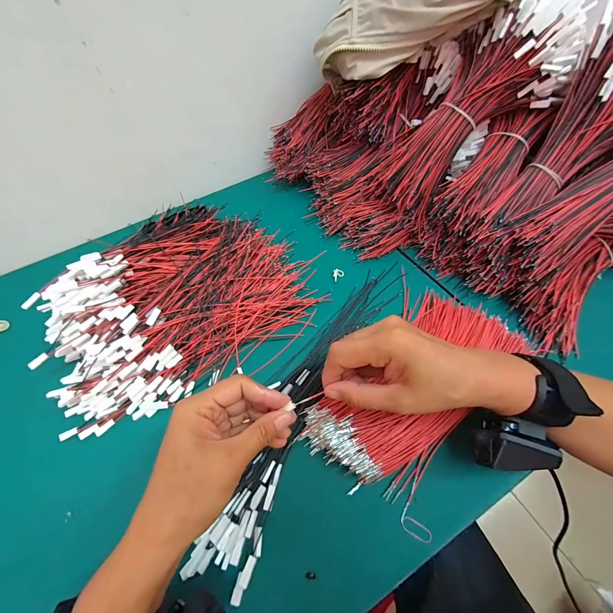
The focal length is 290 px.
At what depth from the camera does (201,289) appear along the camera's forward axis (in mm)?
349

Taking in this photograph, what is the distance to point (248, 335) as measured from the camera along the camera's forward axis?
0.35 m

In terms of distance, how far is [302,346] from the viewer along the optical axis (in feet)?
1.15

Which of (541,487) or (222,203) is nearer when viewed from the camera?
(222,203)

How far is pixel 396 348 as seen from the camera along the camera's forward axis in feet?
0.65

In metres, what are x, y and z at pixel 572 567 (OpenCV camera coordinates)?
(0.712, 0.698, 0.770)

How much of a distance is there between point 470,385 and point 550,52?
373 mm

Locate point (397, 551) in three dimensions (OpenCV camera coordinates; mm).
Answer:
(75, 201, 237)

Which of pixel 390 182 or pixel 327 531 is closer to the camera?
pixel 327 531

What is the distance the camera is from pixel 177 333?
0.33 metres

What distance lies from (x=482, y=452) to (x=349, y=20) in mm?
507

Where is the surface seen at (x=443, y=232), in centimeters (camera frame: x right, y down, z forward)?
(17.9, -9.7, 37.7)

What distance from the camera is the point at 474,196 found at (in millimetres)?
347

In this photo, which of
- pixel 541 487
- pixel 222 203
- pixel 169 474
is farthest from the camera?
pixel 541 487

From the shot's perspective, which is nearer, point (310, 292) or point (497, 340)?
point (497, 340)

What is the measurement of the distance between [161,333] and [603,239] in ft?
1.74

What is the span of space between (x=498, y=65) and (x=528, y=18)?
0.140 ft

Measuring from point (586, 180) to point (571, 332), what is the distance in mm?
165

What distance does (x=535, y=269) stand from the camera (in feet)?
1.05

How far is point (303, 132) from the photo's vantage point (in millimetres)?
495

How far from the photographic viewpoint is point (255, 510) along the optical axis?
0.26 metres

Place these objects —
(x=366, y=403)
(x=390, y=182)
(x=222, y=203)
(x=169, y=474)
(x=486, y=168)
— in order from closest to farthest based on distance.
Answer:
(x=169, y=474), (x=366, y=403), (x=486, y=168), (x=390, y=182), (x=222, y=203)

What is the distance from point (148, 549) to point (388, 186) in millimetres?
441
